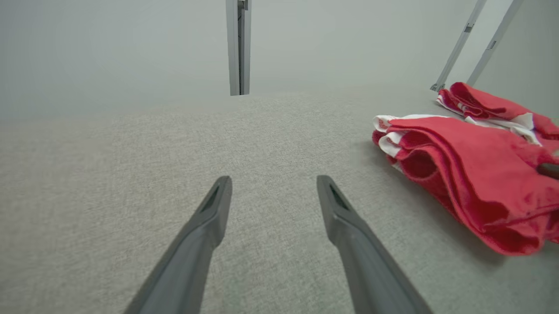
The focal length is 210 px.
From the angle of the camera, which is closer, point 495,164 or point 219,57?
point 495,164

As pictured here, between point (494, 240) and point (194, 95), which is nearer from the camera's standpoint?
point (494, 240)

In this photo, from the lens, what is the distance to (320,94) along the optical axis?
39.1 cm

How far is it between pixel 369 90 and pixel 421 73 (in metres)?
0.679

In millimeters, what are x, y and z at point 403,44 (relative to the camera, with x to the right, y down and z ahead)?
(470, -399, 781)

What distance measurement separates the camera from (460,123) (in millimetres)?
203

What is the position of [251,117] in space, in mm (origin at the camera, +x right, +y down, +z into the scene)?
(-34, -45, 286)

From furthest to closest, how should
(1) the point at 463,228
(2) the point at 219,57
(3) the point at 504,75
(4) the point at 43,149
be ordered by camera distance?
1. (3) the point at 504,75
2. (2) the point at 219,57
3. (4) the point at 43,149
4. (1) the point at 463,228

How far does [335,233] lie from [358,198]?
11.9 cm

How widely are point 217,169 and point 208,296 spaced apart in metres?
0.102

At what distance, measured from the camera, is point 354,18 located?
645 millimetres

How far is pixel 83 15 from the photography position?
15.14 inches

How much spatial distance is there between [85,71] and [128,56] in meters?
0.091

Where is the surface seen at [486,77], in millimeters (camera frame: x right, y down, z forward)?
(894, -317, 870)

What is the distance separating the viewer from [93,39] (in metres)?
0.411

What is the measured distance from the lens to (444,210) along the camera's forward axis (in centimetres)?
19.1

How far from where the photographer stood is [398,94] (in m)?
0.454

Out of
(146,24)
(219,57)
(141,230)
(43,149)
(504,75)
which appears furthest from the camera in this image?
(504,75)

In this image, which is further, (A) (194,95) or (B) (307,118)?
(A) (194,95)

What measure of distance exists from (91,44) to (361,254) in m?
0.584

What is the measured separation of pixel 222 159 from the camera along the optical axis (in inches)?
8.20

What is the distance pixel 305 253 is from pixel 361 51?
30.01 inches

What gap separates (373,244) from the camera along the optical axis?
0.066m
